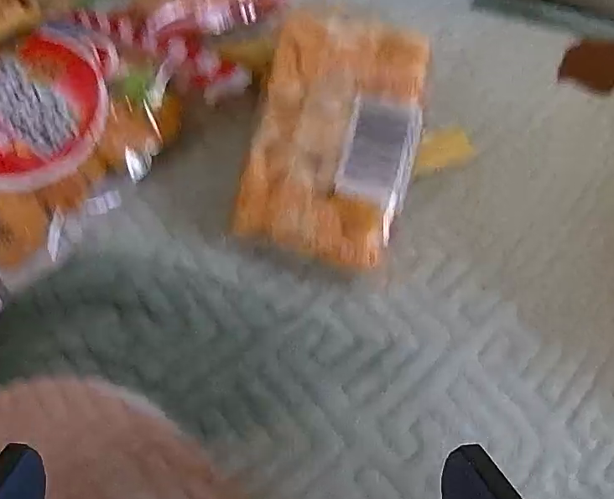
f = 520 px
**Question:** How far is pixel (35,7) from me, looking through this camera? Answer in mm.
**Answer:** I'd say 188 millimetres.

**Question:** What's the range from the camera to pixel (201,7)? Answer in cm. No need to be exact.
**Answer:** 19 centimetres from the camera.

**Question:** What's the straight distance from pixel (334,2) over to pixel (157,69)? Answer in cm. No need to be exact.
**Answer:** 12 centimetres

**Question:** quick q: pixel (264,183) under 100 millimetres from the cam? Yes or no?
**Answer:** no

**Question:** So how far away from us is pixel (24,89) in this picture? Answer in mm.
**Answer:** About 165 millimetres.

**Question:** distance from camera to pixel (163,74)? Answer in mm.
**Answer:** It's 180 millimetres away.

